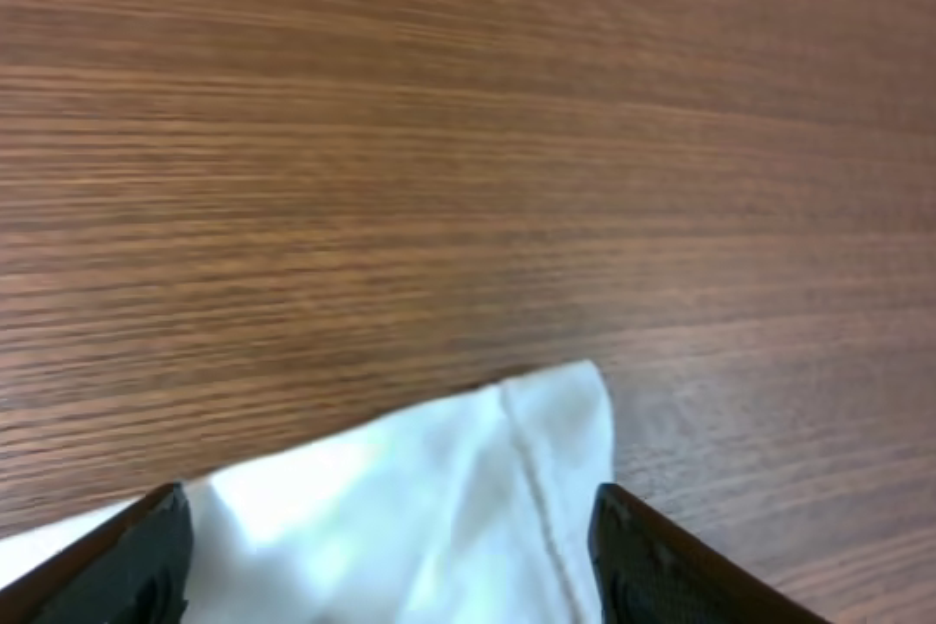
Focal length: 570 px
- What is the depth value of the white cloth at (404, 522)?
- It's 116 millimetres away.
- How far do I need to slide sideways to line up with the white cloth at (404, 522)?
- Best guess: 3 millimetres to the right.
